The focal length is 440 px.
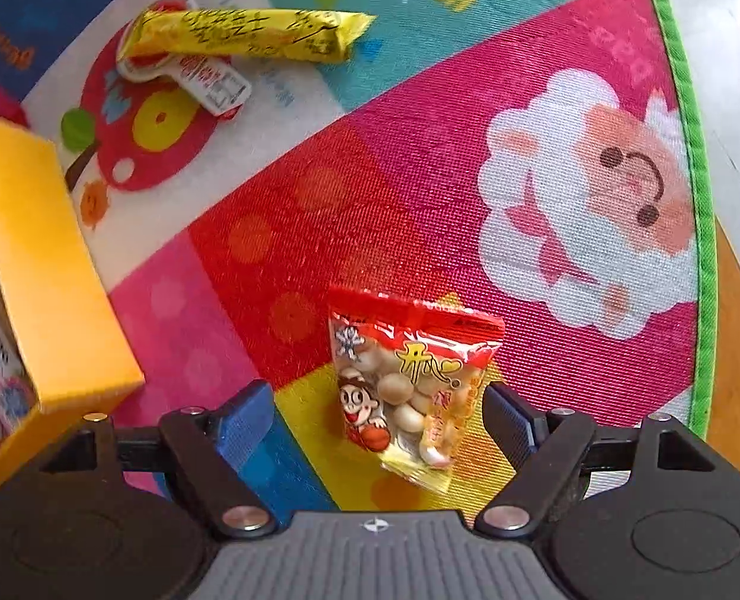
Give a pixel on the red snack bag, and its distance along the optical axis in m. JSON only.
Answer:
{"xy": [412, 388], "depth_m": 0.137}

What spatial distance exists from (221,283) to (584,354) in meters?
0.172

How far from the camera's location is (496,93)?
0.181 m

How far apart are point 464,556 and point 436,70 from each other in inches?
7.77

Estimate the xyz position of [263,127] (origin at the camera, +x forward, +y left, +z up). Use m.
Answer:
(0.204, 0.053, 0.086)

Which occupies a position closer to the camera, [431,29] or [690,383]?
[690,383]

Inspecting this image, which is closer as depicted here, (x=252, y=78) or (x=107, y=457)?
(x=107, y=457)

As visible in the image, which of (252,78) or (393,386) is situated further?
(252,78)

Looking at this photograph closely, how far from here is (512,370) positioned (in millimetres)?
181

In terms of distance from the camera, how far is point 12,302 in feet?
0.498

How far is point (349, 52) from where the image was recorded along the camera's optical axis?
191 mm

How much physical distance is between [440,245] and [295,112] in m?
0.097

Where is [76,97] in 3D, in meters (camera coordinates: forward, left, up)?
(0.234, 0.206, 0.139)

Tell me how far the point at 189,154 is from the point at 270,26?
0.261ft

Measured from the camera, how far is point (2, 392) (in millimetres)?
179

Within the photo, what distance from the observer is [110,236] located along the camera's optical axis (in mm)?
227

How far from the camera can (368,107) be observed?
19.3 cm

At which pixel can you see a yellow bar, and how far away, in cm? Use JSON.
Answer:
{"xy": [246, 35], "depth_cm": 18.3}

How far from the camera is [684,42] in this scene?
157mm

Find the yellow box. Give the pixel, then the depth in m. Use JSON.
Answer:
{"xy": [45, 263], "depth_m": 0.186}
